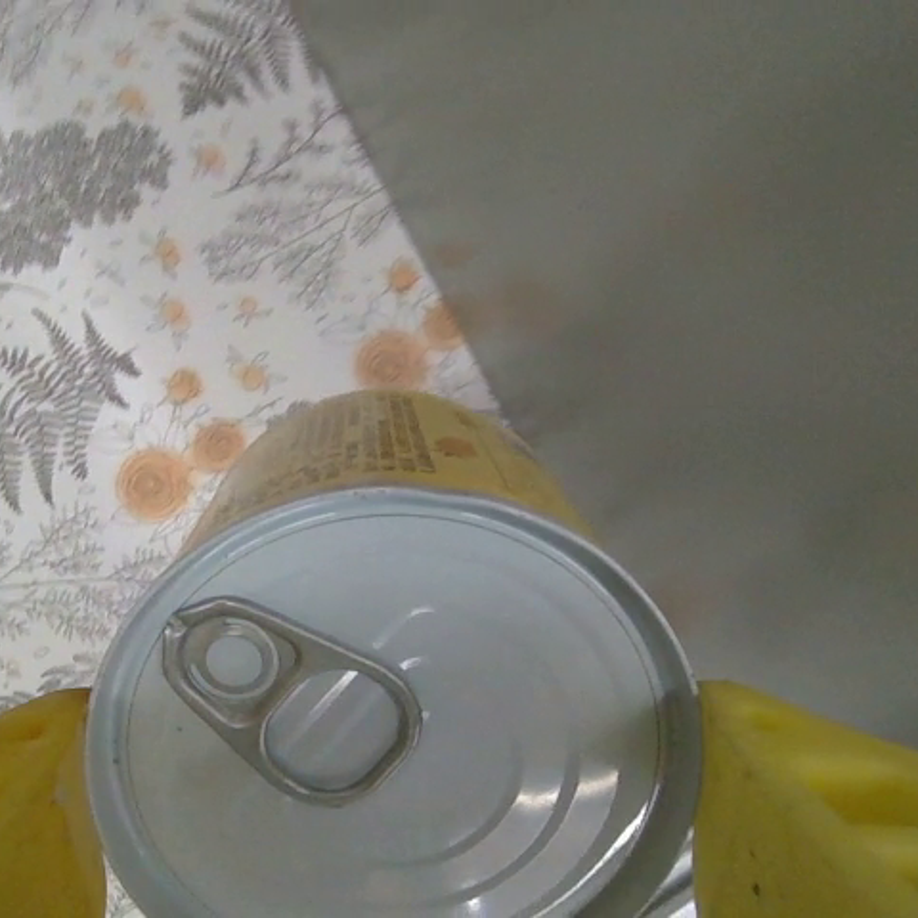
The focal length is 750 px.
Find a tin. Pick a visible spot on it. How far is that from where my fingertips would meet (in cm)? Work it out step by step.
Where the fingertips would meet: pixel (401, 732), depth ≈ 9.4 cm
Tin: pixel (391, 697), depth ≈ 8.7 cm
Ahead = object depth - fingertip depth = 8.7 - 9.4 = -0.7 cm
Right of the fingertips ≈ -0.1 cm
Down from the fingertips ≈ -0.7 cm
Straight-line distance = √(ahead² + right² + down²) = √((-0.7)² + (-0.1)² + (-0.7)²) = 1.0 cm
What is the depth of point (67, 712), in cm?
8.6
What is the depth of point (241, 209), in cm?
43.2
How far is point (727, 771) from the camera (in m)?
0.08
